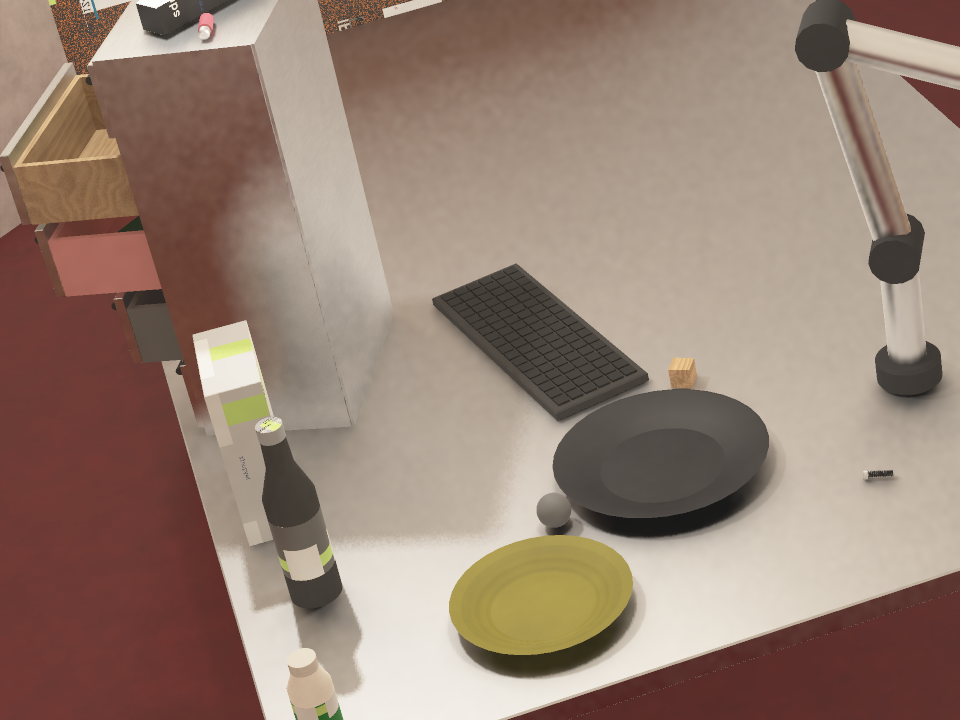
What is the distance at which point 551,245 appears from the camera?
3076mm

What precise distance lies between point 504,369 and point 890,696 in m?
0.840

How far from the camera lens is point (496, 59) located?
361.9 centimetres

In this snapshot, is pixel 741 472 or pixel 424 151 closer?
pixel 741 472

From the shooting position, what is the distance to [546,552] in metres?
2.476

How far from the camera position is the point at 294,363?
108.17 inches

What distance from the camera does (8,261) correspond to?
192.89 inches

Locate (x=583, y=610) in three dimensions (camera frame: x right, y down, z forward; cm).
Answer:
(11.1, 26.9, 239.4)

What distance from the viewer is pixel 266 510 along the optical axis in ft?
7.990

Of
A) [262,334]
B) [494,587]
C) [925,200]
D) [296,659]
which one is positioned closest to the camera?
[296,659]

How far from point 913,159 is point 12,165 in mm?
1235

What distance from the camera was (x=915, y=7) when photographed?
16.789ft

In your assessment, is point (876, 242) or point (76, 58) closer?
point (876, 242)

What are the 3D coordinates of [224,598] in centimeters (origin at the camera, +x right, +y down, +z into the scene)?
(-42.7, 39.8, 372.1)

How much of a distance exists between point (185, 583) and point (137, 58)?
1435mm

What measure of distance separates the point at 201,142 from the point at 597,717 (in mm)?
1170

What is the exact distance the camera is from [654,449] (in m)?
2.618
